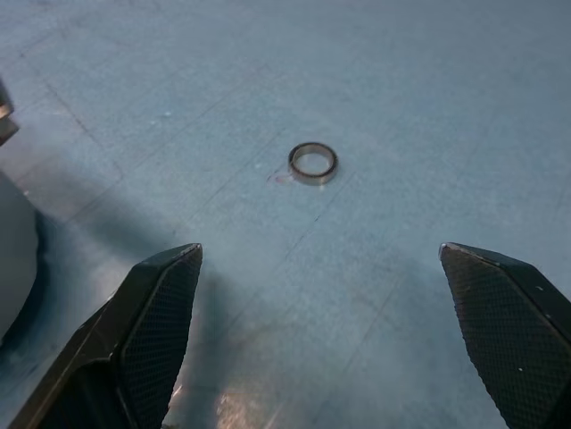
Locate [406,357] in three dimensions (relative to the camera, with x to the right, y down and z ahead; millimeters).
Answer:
(36, 42, 103)

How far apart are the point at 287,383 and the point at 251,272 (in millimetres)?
37

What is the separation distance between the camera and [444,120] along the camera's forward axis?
0.544ft

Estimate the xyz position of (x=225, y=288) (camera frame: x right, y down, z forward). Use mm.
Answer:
(-19, 24, 117)

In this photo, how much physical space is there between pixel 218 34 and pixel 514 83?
16.8 centimetres

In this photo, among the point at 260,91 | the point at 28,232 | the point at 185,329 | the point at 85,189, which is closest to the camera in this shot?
the point at 185,329

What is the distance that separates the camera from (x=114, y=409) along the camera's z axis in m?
0.061

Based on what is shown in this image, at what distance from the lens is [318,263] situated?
0.400 ft

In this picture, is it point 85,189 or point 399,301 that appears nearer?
point 399,301

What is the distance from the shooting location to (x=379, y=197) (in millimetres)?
139

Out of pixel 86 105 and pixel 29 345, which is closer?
pixel 29 345

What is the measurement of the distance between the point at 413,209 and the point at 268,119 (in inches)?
3.06

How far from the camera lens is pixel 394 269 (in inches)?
4.73

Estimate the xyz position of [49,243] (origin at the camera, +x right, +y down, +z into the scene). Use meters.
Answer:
(-0.084, 0.010, 0.126)

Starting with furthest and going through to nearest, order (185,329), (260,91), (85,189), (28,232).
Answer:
1. (260,91)
2. (85,189)
3. (28,232)
4. (185,329)

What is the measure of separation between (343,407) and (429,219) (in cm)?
7.3

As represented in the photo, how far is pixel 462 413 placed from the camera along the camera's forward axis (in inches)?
3.68

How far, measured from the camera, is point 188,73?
18.9cm

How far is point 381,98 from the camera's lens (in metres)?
0.176

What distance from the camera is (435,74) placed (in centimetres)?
18.8

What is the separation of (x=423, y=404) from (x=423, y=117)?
0.409 feet

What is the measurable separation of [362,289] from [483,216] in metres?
0.058

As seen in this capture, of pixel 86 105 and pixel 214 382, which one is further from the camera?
pixel 86 105
